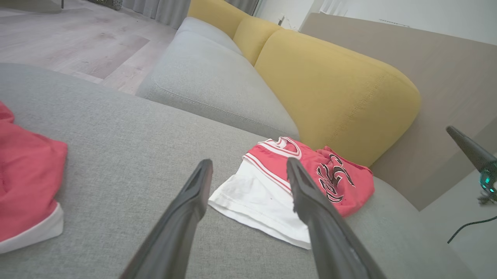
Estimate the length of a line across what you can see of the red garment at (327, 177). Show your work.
Physical span: about 25.7 cm
Opposite edges: (254, 146), (370, 196)
Span in the image = sqrt((370 - 254)^2 + (196 - 146)^2) = 126 px
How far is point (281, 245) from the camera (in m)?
0.22
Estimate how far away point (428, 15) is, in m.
0.97
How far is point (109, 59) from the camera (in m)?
1.20
